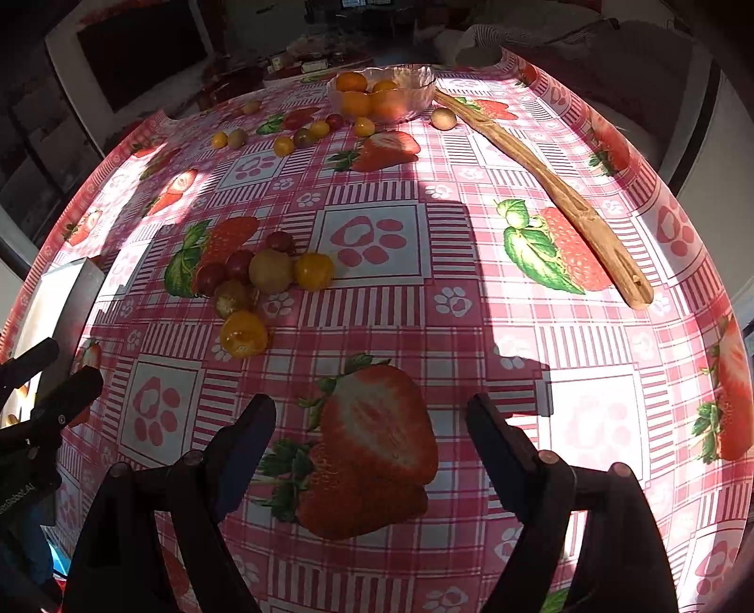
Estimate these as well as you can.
the yellow cherry tomato near 315,269 aperture needed: 2.1 centimetres
the small yellow tomato near 365,126 distance from viewpoint: 23.5 centimetres
